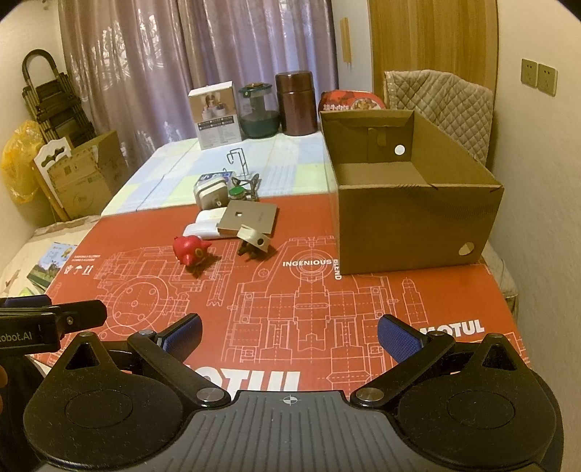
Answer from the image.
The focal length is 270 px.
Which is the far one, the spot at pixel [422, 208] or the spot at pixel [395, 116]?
Farther: the spot at pixel [395, 116]
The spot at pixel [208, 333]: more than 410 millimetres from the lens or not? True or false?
false
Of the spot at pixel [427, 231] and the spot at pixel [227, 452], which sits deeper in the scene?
I think the spot at pixel [427, 231].
